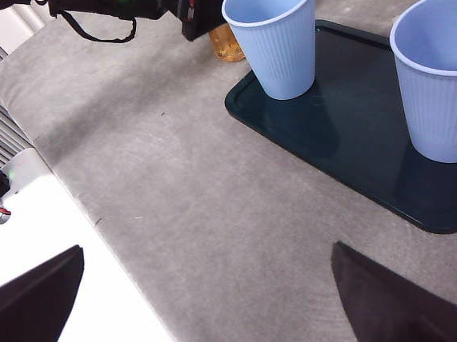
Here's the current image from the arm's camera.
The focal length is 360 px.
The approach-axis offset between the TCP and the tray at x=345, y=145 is 211 millimeters.
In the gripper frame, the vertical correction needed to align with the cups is 64 millimeters up.
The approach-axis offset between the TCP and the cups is 228 millimeters.
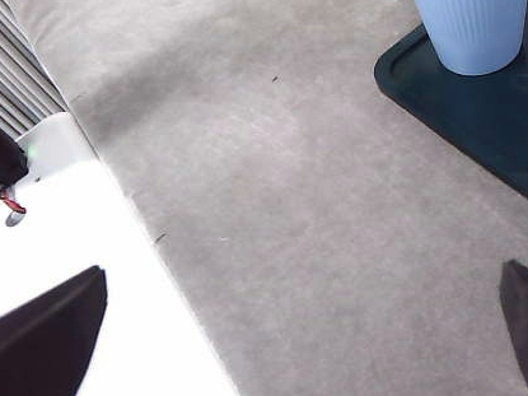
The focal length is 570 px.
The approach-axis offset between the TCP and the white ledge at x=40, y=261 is 268 millimeters.
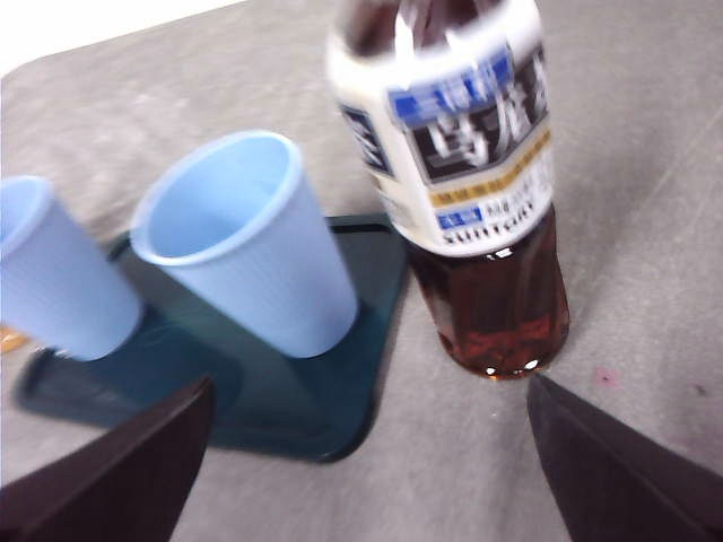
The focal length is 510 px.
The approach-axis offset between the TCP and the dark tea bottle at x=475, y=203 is 51 millimeters.
